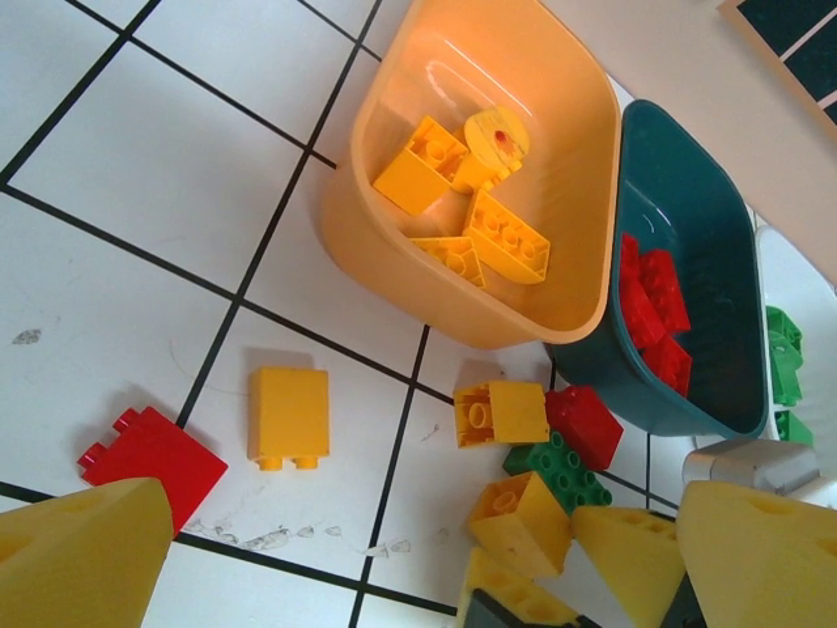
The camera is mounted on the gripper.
Suppose a detector swapped the horizontal pixel positions of the yellow lego at (289, 398) and the red lego at (152, 448), with x growing rightward. Would the x-value it gives the red lego at (152, 448) be too small or too large?
[A] too small [B] too large

[B] too large

Which side of the red lego at (152, 448), right or left in the camera view, faces away from the yellow lego at (289, 398)?
[A] right [B] left

[B] left

